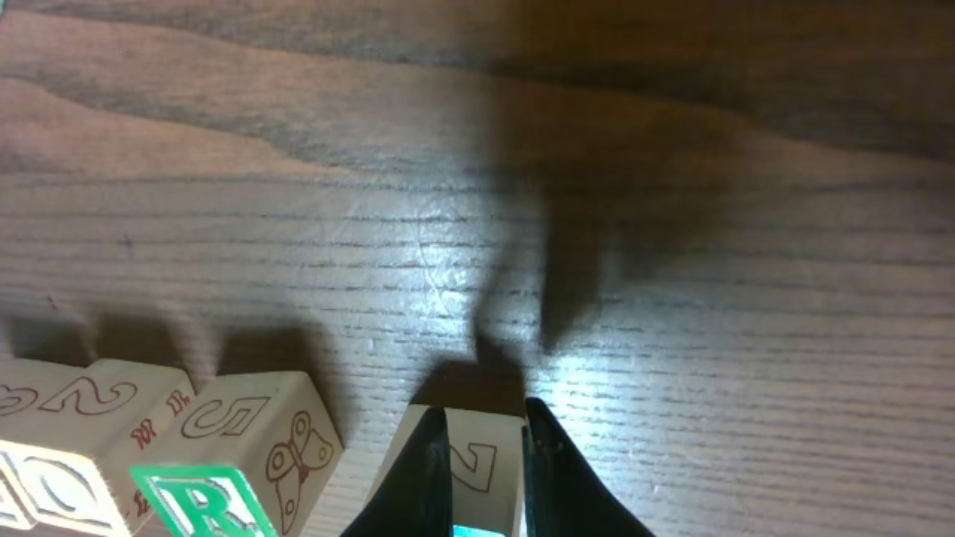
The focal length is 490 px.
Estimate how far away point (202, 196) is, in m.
0.105
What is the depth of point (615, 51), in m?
0.077
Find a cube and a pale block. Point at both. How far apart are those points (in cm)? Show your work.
Cube: at (485, 440), depth: about 10.7 cm
Pale block: at (233, 475), depth: about 9.9 cm
Difference in the image plane: about 5.2 cm
Depth difference = 10.7 - 9.9 = 0.8 cm
Total distance = sqrt(difference in the image plane^2 + depth difference^2) = sqrt(5.2^2 + 0.8^2) = 5.3 cm
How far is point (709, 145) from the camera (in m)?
0.081
